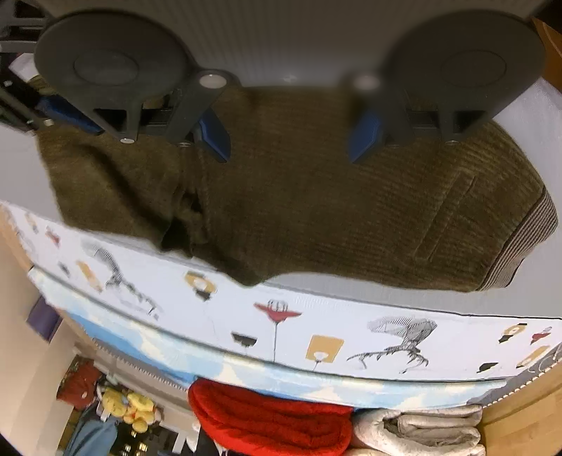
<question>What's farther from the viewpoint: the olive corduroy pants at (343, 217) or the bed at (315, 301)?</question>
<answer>The bed.</answer>
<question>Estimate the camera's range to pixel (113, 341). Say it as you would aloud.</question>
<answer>Ninety centimetres.</answer>
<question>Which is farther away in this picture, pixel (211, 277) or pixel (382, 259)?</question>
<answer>Pixel (211, 277).</answer>
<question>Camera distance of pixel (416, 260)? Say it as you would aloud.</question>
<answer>Twenty-four centimetres.</answer>
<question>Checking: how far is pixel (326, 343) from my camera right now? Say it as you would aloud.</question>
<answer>Forty-five centimetres.</answer>
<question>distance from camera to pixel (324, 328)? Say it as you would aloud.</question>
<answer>Forty-two centimetres.</answer>
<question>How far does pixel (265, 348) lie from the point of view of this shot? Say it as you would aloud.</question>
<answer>Fifty-two centimetres.</answer>
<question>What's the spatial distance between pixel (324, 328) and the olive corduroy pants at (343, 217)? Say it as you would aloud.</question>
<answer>Twenty-five centimetres.</answer>
